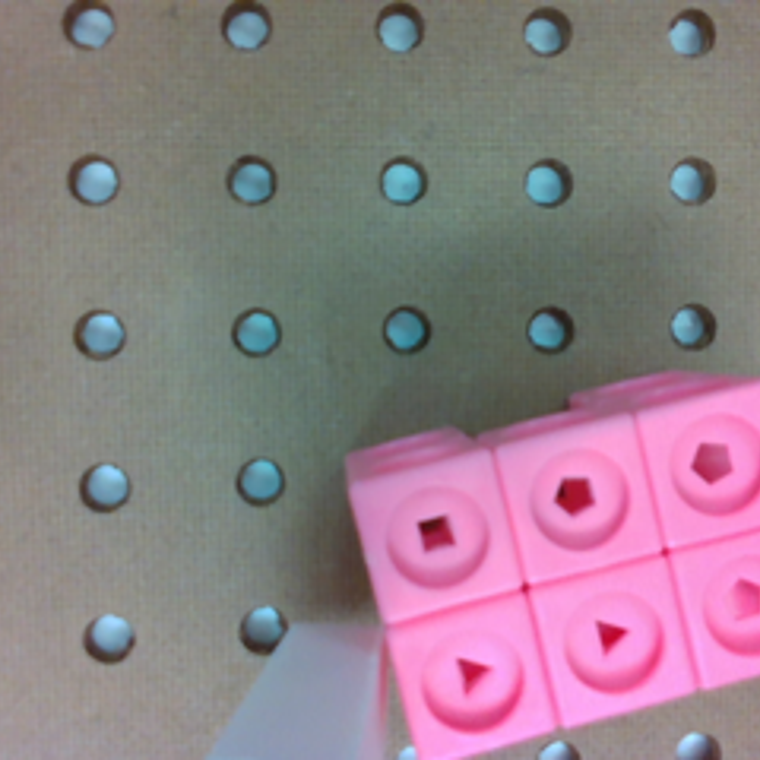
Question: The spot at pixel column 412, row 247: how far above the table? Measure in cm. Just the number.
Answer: 0.0

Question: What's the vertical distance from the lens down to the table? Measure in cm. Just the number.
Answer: 16.8

